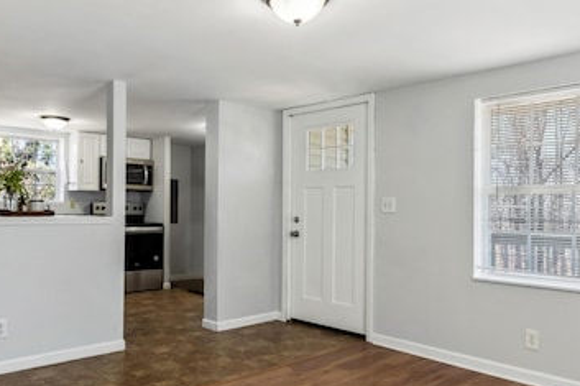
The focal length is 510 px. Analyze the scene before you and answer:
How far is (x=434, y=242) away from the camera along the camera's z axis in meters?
3.96

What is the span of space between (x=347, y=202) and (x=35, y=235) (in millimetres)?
2579

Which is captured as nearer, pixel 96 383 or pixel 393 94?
pixel 96 383

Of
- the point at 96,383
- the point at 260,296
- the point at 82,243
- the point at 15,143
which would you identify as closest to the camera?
the point at 96,383

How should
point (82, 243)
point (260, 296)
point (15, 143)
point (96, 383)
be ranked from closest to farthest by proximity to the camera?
point (96, 383), point (82, 243), point (260, 296), point (15, 143)

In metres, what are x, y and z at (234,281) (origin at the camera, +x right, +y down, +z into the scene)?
(-0.54, 0.84, 4.76)

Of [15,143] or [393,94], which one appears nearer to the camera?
[393,94]

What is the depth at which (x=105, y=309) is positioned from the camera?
12.9 ft

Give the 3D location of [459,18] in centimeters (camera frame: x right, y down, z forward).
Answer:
(88, -90, 272)

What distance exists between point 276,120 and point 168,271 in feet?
10.4

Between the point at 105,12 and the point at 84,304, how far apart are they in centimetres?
224

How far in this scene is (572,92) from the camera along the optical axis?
3.35m

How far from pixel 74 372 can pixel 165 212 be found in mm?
3861

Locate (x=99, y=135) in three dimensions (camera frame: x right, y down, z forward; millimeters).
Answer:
(-2603, -776, 6830)

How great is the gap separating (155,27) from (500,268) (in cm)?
282

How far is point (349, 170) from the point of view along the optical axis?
4.61 metres

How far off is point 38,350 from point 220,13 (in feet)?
8.79

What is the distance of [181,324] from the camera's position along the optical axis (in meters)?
4.88

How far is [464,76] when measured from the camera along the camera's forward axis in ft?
12.5

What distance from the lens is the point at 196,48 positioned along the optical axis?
3.22m

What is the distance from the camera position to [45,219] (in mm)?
3606

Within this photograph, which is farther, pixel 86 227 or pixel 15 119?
pixel 15 119

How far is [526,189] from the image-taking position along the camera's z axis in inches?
139
